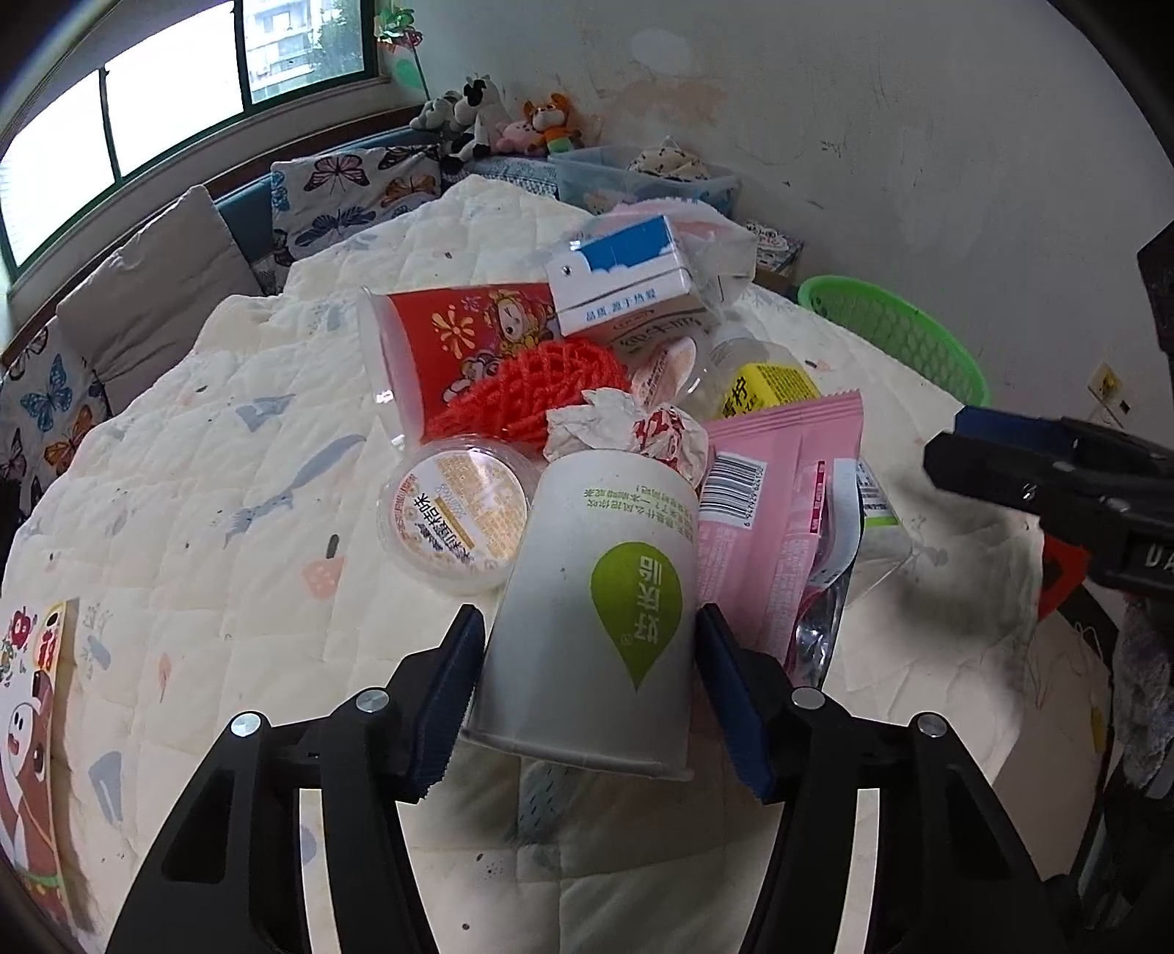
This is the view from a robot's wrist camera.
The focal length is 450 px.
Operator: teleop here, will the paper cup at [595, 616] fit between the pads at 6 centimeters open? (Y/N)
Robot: Y
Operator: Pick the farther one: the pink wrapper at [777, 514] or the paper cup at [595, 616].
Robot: the pink wrapper
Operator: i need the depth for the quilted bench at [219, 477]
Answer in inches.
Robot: approximately 8.6 inches
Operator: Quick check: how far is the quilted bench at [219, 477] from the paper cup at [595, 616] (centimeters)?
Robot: approximately 26.9 centimeters
